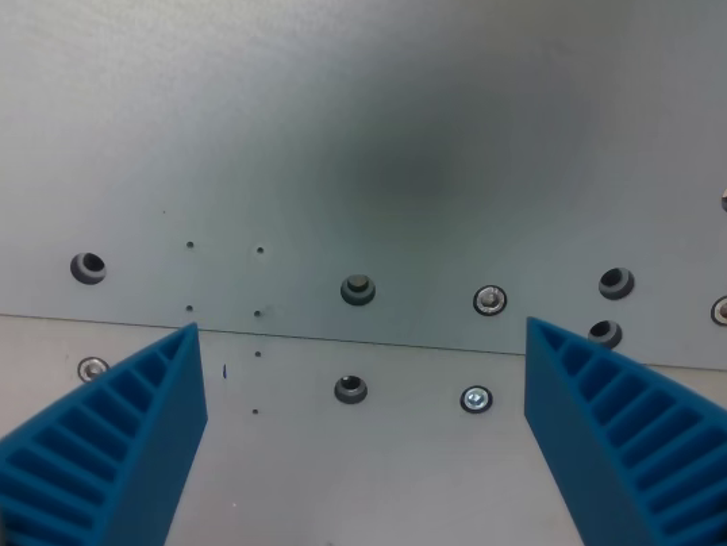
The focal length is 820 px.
depth of point (527, 476)
=> 485 millimeters
Where in the image do you see a grey metal plate, and how far from the camera (in millimeters)?
=> (352, 125), 398 millimeters
Along the viewing direction, how far away is point (710, 320)?
=> 444 millimeters
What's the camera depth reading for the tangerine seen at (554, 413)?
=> I can't spot any tangerine.
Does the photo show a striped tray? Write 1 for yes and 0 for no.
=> 0
Give the depth of the shiny screw seen at (491, 300) relative to the camera.
=> 437 millimeters
